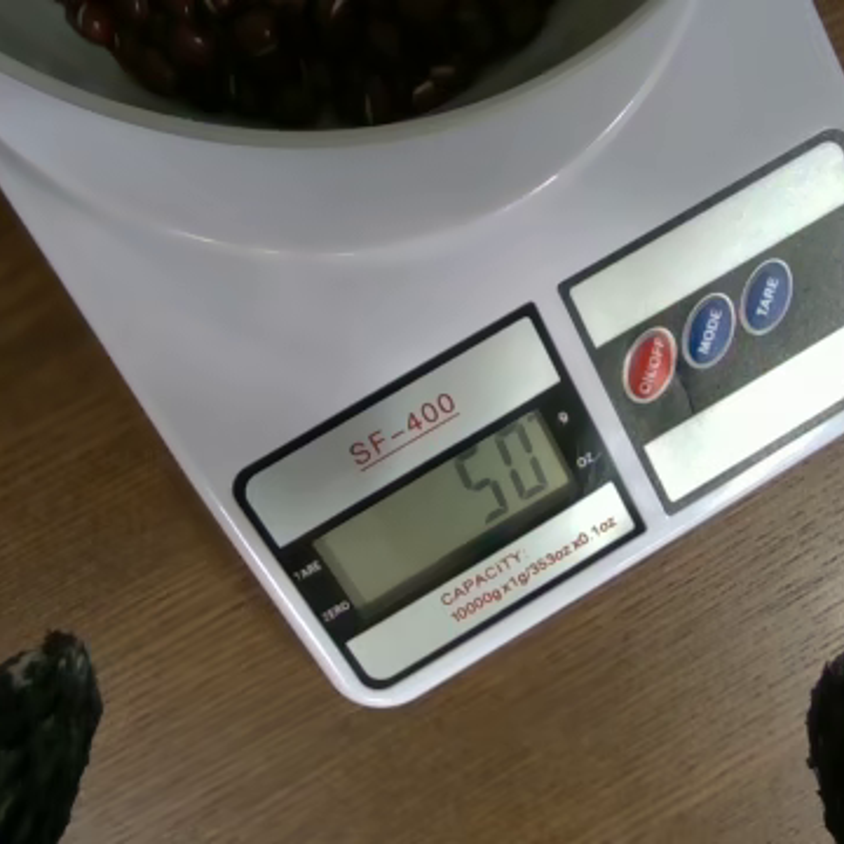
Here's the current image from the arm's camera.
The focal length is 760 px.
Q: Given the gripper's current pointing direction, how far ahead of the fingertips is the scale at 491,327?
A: It's 0.07 m.
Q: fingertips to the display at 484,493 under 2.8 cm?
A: No.
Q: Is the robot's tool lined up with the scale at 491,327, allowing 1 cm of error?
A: No.
